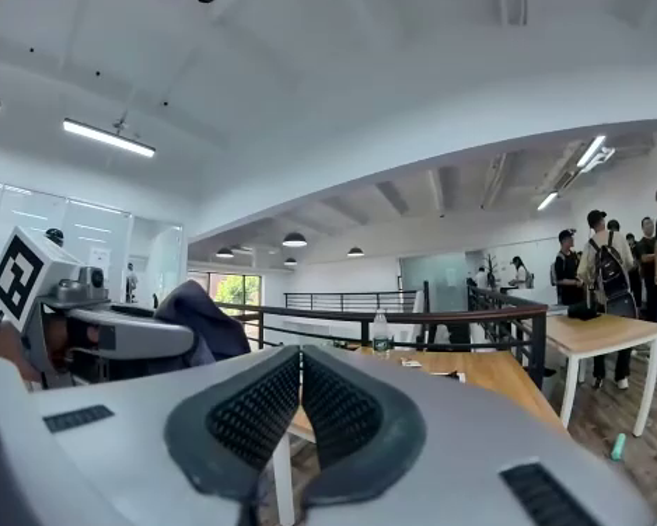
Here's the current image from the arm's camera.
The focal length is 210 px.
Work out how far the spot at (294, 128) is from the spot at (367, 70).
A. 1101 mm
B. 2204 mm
A.
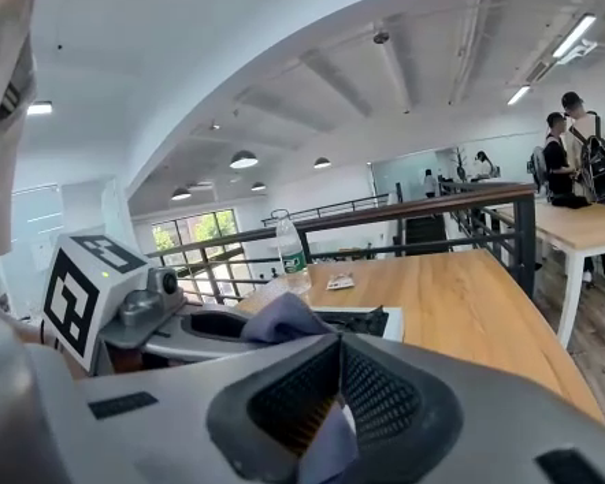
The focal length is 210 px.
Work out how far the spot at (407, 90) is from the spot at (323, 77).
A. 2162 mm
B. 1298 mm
A.
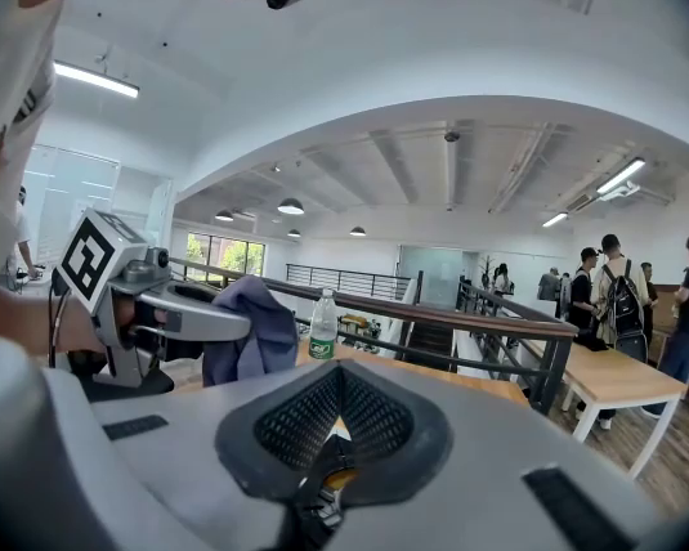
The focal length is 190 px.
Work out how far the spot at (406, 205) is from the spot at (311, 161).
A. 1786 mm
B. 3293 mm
B.
